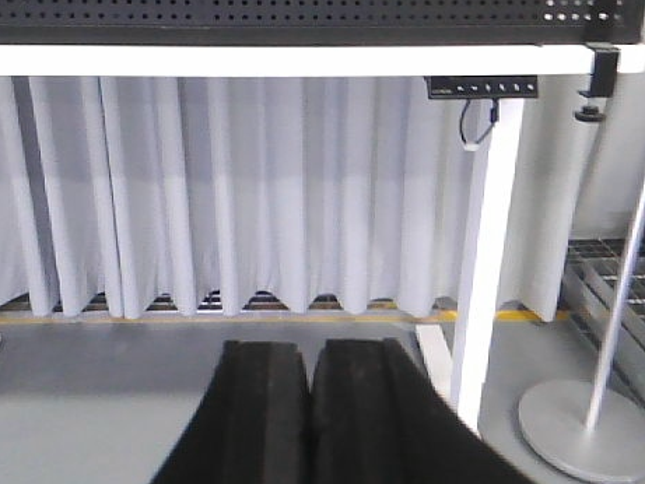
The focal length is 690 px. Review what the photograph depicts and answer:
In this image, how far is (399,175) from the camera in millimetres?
1659

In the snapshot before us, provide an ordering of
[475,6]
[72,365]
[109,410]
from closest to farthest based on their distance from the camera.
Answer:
1. [475,6]
2. [109,410]
3. [72,365]

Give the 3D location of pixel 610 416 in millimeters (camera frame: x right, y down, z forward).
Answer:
(594, 358, 1479)

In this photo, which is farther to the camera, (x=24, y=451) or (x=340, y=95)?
(x=340, y=95)

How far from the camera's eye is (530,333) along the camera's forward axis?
5.870ft

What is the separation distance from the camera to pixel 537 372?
5.437 feet

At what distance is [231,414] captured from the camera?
9.3cm

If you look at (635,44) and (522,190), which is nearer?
(635,44)

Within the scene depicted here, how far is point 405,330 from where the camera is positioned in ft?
5.843

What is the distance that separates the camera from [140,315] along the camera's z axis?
1.757 metres

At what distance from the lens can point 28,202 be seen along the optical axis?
5.215 feet

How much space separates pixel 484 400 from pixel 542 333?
1.050 feet

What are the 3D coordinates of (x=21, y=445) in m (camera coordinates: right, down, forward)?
(-0.596, 0.403, 1.403)

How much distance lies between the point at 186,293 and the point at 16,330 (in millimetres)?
431

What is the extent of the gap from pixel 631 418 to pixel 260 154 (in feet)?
3.190

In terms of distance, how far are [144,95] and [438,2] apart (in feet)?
2.906

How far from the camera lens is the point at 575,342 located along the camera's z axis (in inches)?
69.38

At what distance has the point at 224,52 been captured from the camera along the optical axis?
2.572 ft

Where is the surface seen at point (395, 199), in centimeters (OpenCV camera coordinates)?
(17.8, -10.4, 169.3)

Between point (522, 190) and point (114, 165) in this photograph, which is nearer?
point (114, 165)

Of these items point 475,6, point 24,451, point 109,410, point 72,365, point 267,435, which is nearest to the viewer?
point 267,435

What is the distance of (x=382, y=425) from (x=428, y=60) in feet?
2.483
